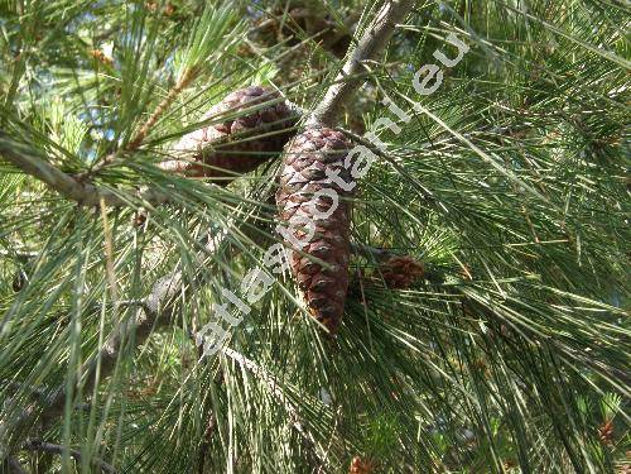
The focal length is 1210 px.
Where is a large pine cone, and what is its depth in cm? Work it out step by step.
Position in the image: (327, 229)
Edge pixels: (312, 130), (330, 330)
Apparent size = √((330 − 312)² + (330 − 130)²) = 201 px
True size ≈ 11.8 cm
Distance = focal length × true size / apparent size = 1210 × 11.8 / 201 = 71.0 cm
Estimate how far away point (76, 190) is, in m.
0.591
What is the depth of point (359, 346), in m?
0.782
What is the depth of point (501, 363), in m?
0.784
